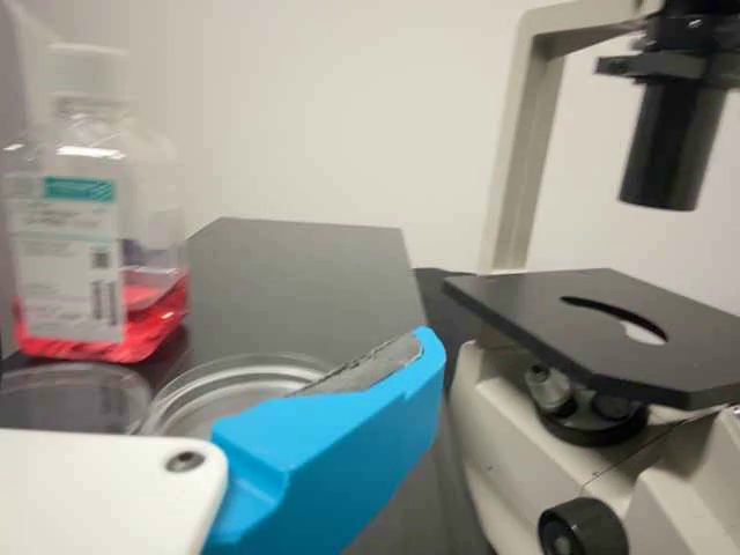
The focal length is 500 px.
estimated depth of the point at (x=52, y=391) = 25.5 centimetres.
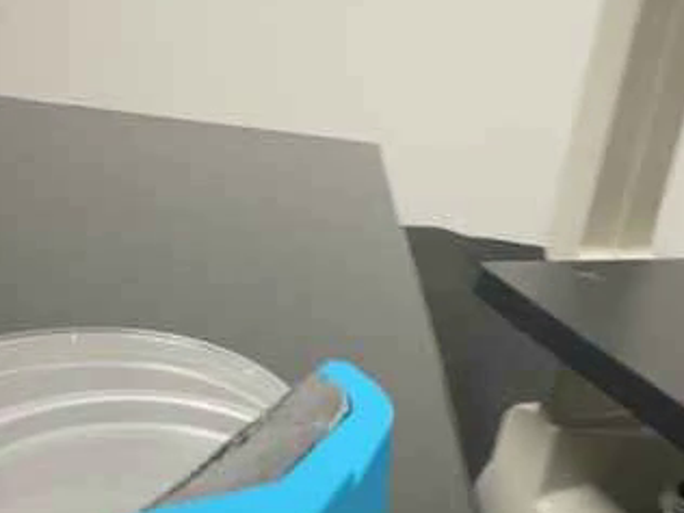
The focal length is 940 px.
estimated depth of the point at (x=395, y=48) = 102.8 centimetres.
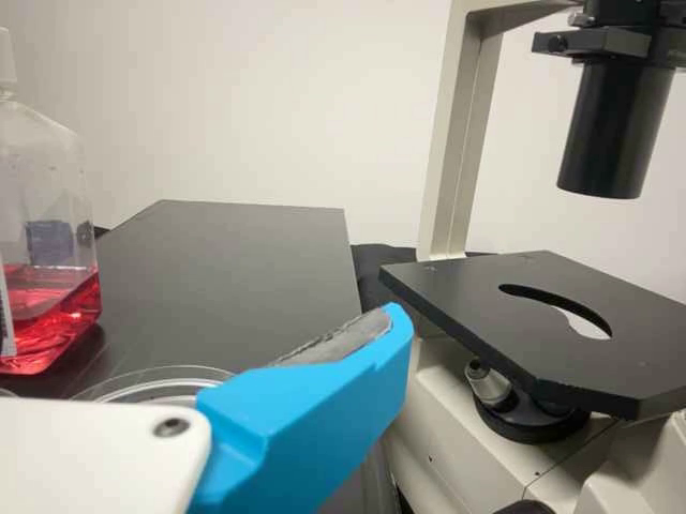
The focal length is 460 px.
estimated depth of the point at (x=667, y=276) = 112.7 centimetres.
